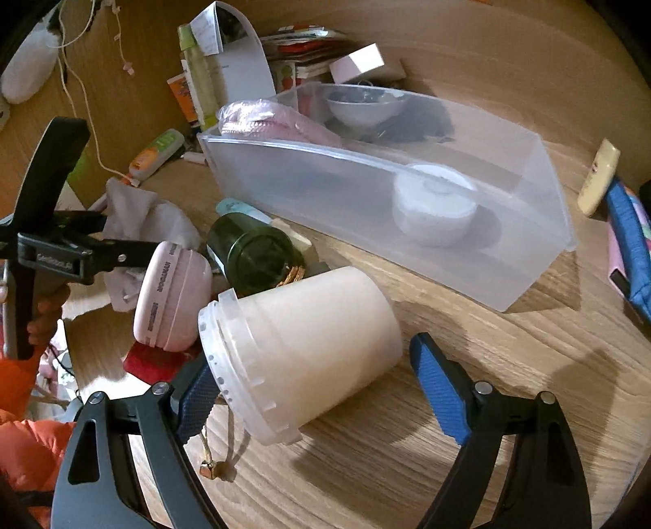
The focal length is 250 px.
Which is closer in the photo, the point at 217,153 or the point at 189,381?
the point at 189,381

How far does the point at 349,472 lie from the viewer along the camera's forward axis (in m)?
0.092

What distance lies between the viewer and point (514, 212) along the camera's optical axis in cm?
7.8

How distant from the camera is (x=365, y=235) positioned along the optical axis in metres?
0.154

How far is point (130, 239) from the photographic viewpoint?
0.136 m

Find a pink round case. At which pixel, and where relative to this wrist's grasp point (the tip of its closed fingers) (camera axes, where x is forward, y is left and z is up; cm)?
(173, 297), offset (-2.2, 7.4, 2.3)

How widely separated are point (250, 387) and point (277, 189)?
13.2 centimetres

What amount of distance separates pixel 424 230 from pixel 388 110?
0.559 ft

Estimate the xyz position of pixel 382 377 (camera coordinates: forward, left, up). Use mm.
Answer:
(120, -32, -56)

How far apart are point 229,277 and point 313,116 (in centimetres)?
23.5

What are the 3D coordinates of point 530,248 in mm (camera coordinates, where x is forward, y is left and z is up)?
(83, -94, 10)

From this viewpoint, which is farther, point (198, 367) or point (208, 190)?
point (208, 190)

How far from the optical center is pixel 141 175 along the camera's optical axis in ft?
0.989

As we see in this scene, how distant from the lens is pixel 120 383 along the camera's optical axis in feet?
0.409

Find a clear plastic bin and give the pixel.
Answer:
(407,212)

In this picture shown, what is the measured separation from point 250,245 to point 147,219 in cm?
9.5

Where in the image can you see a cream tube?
(600, 179)

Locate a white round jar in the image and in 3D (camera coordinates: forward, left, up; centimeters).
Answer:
(435, 208), at (10.4, -5.2, 2.9)

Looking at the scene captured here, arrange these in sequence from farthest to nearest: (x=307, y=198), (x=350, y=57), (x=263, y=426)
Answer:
(x=350, y=57) → (x=307, y=198) → (x=263, y=426)

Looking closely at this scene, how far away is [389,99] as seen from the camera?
20.1cm

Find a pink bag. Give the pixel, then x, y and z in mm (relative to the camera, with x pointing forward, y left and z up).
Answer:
(269,120), at (131, 32, 91)

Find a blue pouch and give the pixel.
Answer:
(629,244)

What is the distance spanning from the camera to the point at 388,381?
118 millimetres
